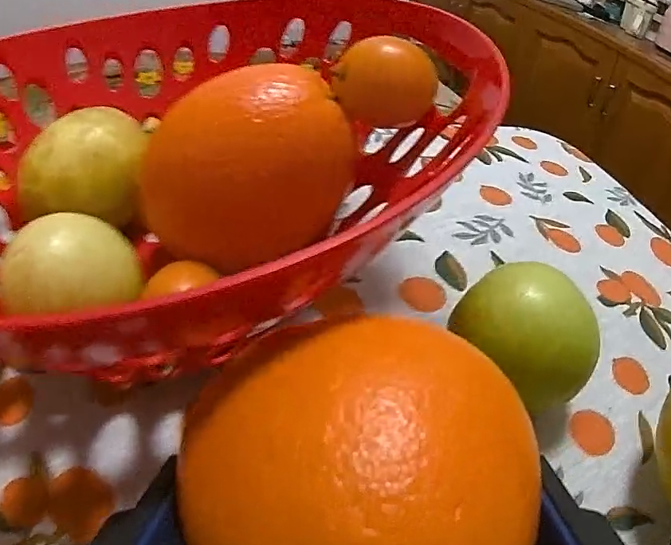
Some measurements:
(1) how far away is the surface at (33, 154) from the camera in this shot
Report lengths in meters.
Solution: about 0.18 meters
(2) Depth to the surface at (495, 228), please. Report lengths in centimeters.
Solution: about 25 centimeters
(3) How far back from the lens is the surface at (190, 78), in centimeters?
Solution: about 24 centimeters
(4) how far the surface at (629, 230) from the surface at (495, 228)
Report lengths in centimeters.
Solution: about 10 centimeters
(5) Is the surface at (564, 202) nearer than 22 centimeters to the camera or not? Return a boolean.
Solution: false
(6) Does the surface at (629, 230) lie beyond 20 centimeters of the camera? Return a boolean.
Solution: true
